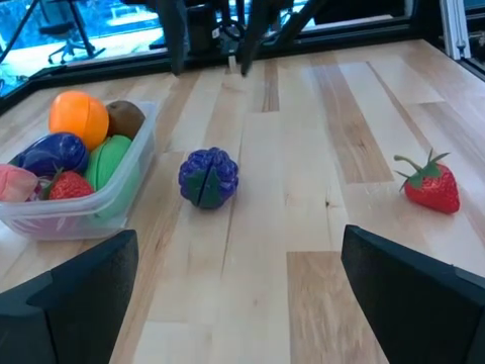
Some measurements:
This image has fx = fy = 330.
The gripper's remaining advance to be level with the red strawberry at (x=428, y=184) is 12 centimetres.
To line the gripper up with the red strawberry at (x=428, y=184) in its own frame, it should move 14 centimetres right and 2 centimetres down.
